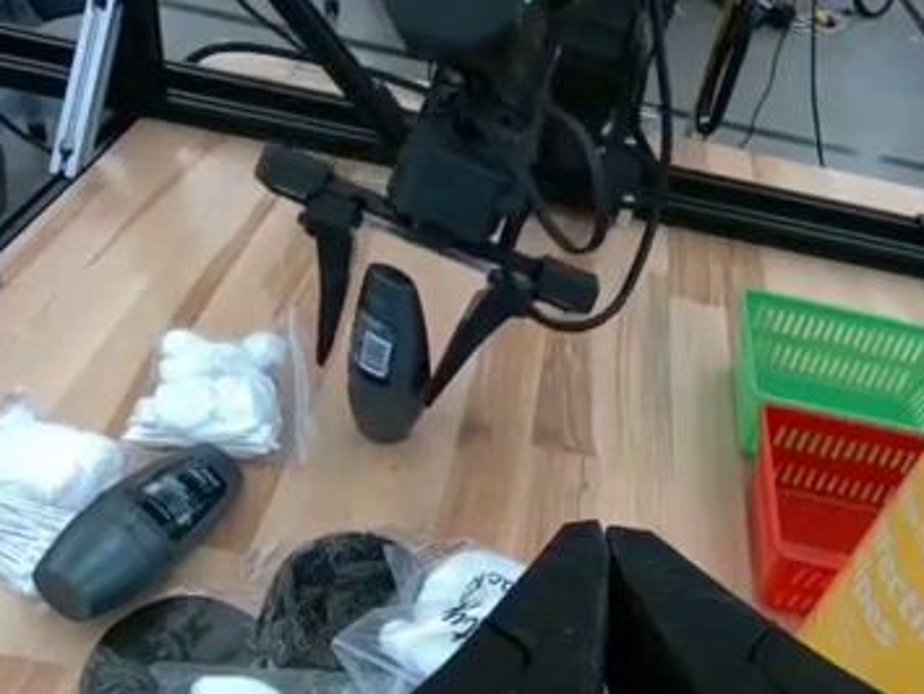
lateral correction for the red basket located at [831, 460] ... Right
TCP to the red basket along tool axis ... 35.9 centimeters
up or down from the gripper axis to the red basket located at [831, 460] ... Down
